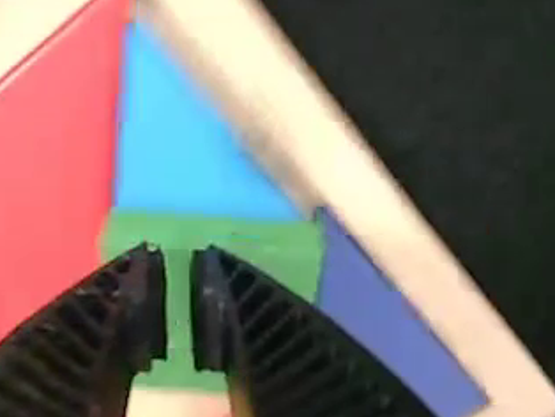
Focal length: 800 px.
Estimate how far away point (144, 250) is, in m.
0.130
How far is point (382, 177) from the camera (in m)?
0.140
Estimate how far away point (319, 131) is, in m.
0.136
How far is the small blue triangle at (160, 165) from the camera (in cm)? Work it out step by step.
Real span ≈ 2.4 cm
Edges: (115, 202), (221, 117)
Span in the image = √((221 - 115)² + (202 - 117)²) = 136 px
Depth = focal length × real span / span in the image = 800 × 2.4 / 136 = 14.1 cm
